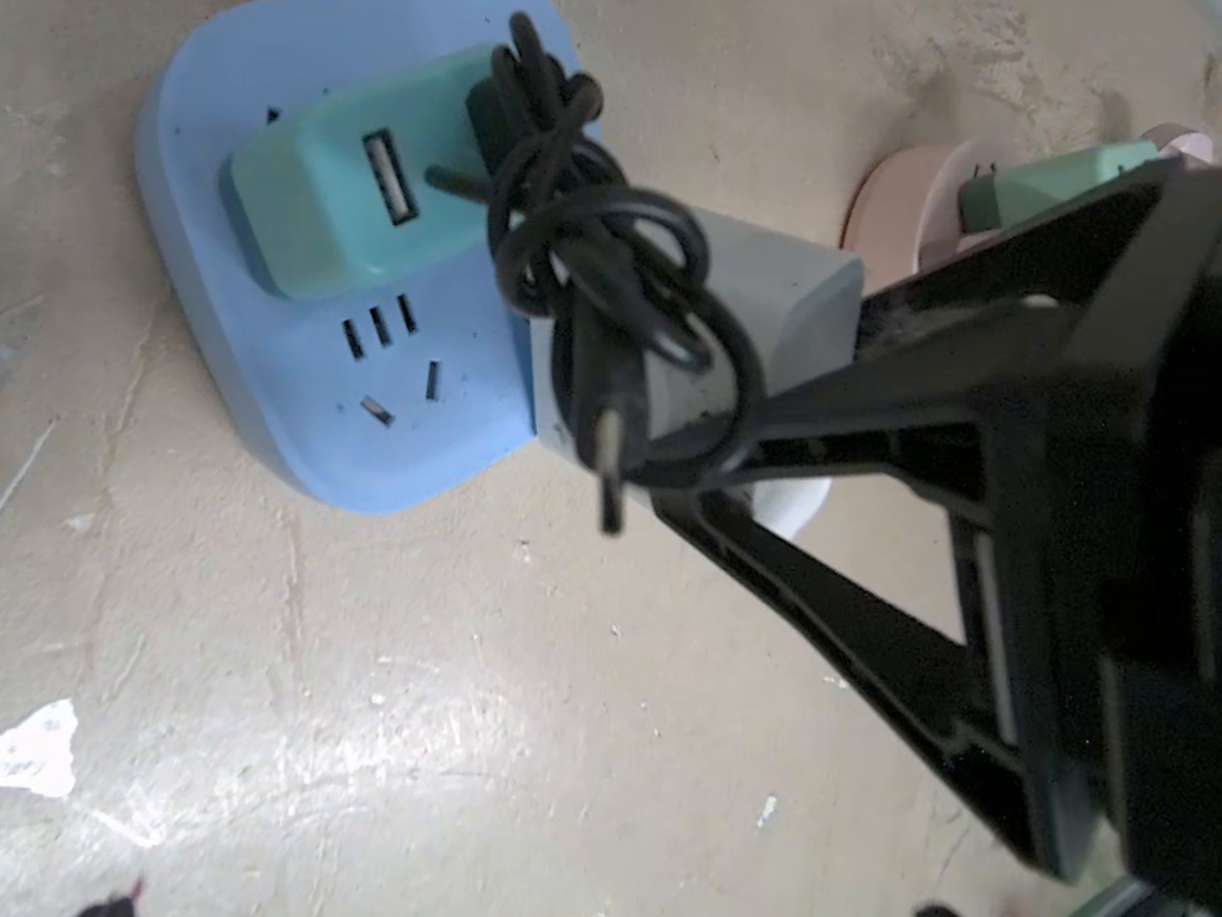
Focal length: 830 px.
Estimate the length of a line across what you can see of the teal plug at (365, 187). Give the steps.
Real size ≈ 4.3 cm
Edges: (249, 227), (478, 149)
Apparent size = √((478 − 249)² + (227 − 149)²) = 242 px
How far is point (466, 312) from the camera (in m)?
0.18
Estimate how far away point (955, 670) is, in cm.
12.5
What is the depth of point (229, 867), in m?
0.19
